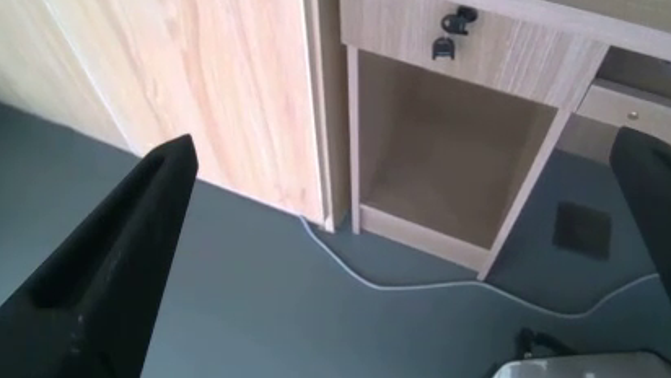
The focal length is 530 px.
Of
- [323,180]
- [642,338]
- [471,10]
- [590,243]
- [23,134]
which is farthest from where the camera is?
[23,134]

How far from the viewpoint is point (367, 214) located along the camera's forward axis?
1.033 metres

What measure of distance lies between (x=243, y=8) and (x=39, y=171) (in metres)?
0.801

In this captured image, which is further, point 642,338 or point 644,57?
point 642,338

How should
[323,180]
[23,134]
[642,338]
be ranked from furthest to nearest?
1. [23,134]
2. [642,338]
3. [323,180]

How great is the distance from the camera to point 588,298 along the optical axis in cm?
104.3

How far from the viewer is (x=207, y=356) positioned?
1.002 meters

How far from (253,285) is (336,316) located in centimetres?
17.5

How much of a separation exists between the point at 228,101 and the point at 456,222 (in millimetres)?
463

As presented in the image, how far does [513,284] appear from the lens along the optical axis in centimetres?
106.3

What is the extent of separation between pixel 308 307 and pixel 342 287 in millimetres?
77

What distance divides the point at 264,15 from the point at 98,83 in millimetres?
432

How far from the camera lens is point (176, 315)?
1043 millimetres

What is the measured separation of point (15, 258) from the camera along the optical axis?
110.7 cm

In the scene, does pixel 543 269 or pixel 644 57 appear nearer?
pixel 644 57

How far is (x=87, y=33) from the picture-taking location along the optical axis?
823 mm

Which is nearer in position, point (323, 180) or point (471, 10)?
point (471, 10)

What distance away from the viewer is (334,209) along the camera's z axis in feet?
3.323

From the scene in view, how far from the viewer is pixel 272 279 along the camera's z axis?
107.8cm

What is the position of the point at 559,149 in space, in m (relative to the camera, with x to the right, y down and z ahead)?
(0.510, -0.089, 1.208)

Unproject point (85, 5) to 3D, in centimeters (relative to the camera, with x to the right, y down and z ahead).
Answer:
(-35.9, -26.3, 77.2)

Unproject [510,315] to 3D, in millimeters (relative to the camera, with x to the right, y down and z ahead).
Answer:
(337, 244, 1032)

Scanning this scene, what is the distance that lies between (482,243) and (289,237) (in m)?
0.395
